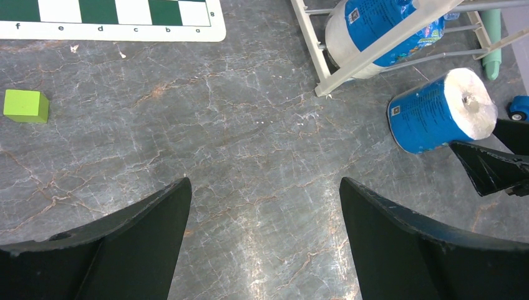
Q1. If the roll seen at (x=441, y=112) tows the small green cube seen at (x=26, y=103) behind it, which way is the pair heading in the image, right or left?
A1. right

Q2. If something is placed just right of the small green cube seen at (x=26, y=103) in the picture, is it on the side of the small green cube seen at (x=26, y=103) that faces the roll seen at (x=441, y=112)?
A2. yes

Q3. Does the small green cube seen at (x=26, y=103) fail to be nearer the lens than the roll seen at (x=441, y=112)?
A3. no

